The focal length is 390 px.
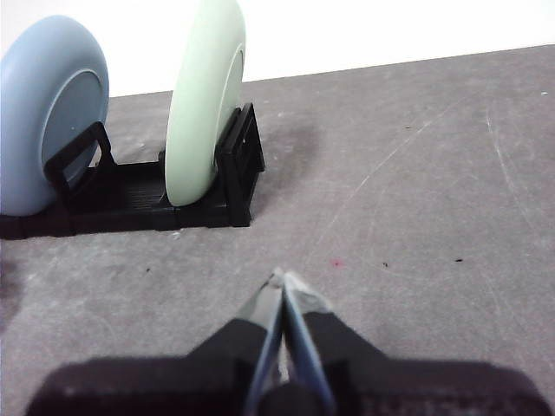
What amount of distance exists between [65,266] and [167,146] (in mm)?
166

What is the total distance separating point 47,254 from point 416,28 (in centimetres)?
64.9

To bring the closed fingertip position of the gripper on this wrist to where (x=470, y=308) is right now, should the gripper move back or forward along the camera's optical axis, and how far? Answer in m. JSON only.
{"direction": "forward", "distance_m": 0.120}

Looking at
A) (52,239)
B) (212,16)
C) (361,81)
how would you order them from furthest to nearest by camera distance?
(361,81) > (52,239) > (212,16)

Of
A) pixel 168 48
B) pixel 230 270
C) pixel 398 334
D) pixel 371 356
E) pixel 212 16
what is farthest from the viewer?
pixel 168 48

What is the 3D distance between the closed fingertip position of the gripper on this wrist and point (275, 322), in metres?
0.03

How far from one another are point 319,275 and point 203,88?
161 millimetres

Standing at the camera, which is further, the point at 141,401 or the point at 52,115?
the point at 52,115

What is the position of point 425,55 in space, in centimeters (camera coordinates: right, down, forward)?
(25.1, -27.0, 70.1)

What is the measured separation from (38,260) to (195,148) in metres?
0.20

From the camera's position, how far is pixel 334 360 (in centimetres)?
7.7

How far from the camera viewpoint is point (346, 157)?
44.7 cm

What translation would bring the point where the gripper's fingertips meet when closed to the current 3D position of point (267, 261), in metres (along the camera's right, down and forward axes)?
(-0.014, 0.019, 0.186)

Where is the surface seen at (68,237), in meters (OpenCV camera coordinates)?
(-0.214, 0.031, 0.389)

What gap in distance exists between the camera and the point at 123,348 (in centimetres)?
26.7

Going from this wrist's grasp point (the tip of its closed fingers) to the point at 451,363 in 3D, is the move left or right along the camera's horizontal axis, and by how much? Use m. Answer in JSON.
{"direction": "right", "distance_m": 0.025}

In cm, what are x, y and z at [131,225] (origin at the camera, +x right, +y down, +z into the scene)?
(-14.9, 1.8, 38.1)

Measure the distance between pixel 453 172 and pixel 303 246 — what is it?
17.5 centimetres

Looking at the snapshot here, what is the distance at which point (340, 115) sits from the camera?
549 mm

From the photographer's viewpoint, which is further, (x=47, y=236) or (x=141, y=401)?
(x=47, y=236)

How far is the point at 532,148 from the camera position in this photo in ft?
1.32

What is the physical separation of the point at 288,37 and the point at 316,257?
0.52 meters

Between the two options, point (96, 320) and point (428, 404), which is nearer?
point (428, 404)

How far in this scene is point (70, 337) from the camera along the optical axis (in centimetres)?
28.1

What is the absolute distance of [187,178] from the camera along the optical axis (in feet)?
1.01

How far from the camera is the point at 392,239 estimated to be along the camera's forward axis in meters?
0.32

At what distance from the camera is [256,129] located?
0.43 metres
